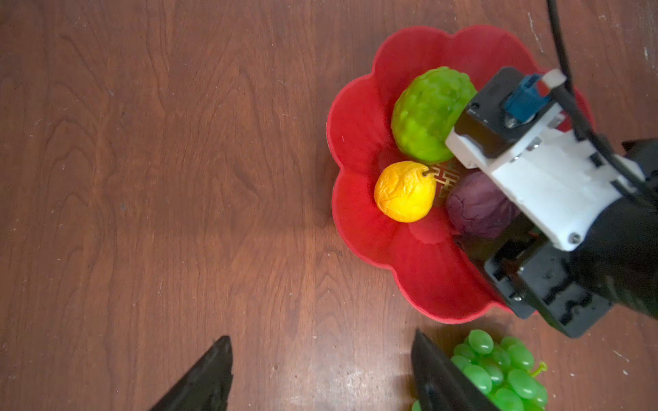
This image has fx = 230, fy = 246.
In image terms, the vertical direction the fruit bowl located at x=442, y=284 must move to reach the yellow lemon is up.
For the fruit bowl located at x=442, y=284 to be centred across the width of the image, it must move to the left.
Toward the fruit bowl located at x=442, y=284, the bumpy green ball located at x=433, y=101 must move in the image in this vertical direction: down.
